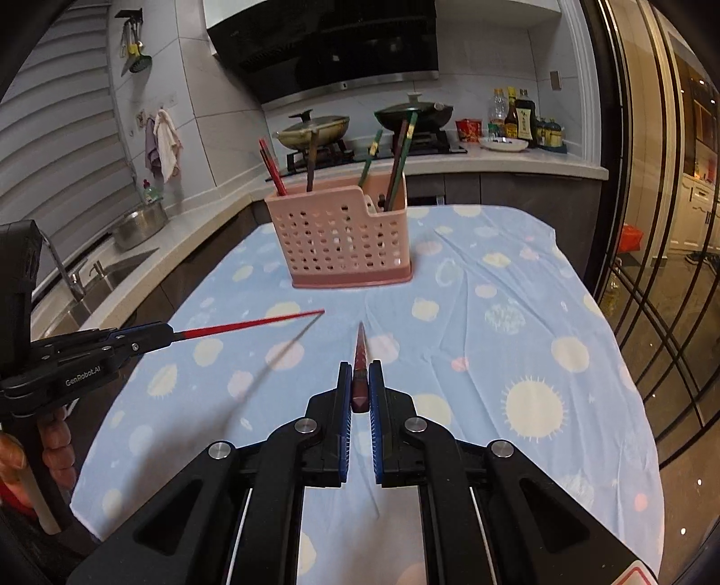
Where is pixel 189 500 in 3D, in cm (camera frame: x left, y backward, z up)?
(4.2, -4.5, -4.8)

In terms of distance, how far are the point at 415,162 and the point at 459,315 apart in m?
0.64

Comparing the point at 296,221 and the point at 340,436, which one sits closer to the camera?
the point at 340,436

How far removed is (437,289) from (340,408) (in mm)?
300

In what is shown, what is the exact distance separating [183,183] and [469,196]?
1.08 m

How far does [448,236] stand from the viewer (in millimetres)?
471

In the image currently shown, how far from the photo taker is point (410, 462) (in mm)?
65

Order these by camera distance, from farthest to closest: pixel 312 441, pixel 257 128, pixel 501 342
1. pixel 257 128
2. pixel 501 342
3. pixel 312 441

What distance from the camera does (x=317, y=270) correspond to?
397mm

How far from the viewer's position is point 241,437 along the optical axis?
0.23m

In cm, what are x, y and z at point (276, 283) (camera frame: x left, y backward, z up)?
(14.0, -44.3, 3.1)

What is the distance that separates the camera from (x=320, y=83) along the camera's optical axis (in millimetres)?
1009

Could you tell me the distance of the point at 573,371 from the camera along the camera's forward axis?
8.70 inches

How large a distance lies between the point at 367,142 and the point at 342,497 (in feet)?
4.60

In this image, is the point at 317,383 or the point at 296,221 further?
the point at 296,221

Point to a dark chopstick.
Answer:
(360, 355)

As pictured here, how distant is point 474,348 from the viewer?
0.901 ft

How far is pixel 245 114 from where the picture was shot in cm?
101.1
